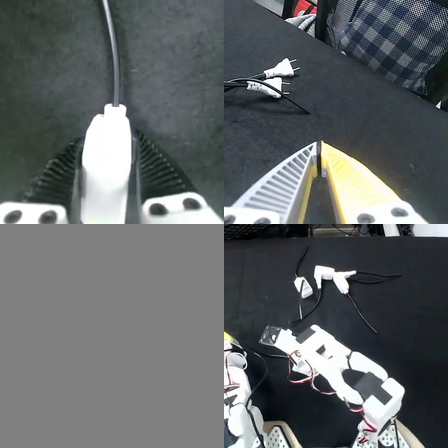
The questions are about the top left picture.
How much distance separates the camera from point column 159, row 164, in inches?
Estimated at 3.8 inches.
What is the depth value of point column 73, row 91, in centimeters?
The camera is 11.3 centimeters from point column 73, row 91.
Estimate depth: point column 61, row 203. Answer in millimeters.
Around 81 millimeters.
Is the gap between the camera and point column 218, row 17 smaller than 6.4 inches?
Yes
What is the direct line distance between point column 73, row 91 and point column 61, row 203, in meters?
About 0.055 meters apart.
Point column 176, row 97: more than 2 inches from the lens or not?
Yes
